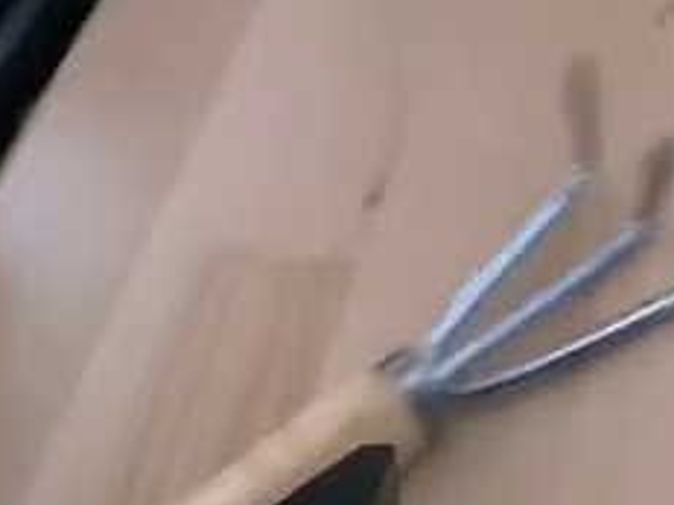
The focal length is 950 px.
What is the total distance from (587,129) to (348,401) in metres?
0.076

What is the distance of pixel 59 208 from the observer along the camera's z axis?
21.8 centimetres

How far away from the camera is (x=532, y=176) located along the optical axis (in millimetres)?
183

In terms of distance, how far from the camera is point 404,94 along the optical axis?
0.675 feet

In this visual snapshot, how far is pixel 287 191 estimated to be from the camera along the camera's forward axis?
20.0cm

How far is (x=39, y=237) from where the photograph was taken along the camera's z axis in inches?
8.43

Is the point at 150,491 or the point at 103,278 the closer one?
the point at 150,491

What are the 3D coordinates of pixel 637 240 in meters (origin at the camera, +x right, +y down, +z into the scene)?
(0.055, -0.002, 0.168)

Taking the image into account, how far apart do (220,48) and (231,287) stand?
0.067m

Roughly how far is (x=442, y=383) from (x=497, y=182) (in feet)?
0.155

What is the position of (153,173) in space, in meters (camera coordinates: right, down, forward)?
(-0.038, -0.016, 0.215)

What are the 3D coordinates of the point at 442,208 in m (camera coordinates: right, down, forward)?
(0.021, -0.008, 0.185)

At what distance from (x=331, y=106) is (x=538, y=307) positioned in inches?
2.82

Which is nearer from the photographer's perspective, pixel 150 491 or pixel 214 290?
pixel 150 491

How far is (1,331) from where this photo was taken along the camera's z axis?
202 mm

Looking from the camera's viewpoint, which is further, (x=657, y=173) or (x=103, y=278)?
(x=103, y=278)

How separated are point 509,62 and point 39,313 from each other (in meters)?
0.108

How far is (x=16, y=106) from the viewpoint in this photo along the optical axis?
24.4 centimetres

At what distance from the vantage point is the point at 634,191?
0.174 meters

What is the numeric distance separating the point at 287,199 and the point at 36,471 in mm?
69

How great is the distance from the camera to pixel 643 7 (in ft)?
0.654
